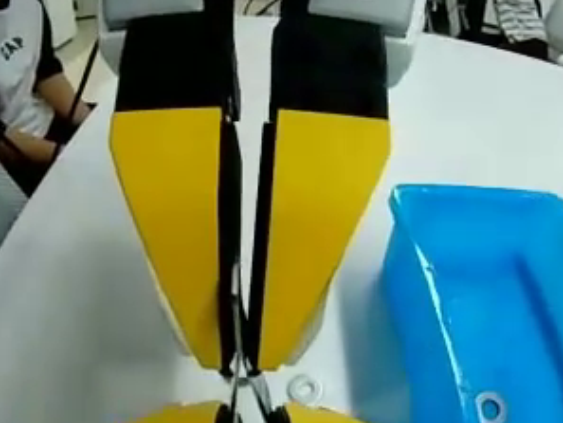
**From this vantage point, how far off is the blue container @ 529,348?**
Around 7.2 inches.

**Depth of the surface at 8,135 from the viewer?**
Depth: 23.1 inches.

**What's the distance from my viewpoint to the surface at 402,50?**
About 3.0 inches from the camera.

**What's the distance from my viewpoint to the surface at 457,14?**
It's roughly 76.0 inches from the lens.

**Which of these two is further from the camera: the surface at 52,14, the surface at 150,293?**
The surface at 52,14 is the farther one.

